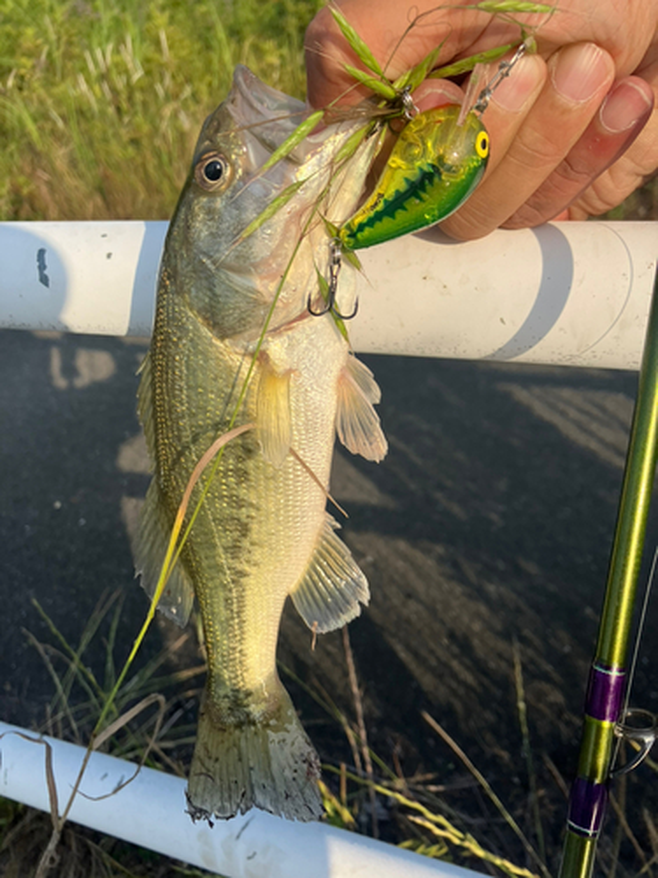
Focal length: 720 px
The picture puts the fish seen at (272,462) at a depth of 19.2 centimeters.
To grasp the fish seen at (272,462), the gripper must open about 6.5 centimeters.
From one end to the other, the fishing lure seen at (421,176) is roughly 7.7 centimeters.
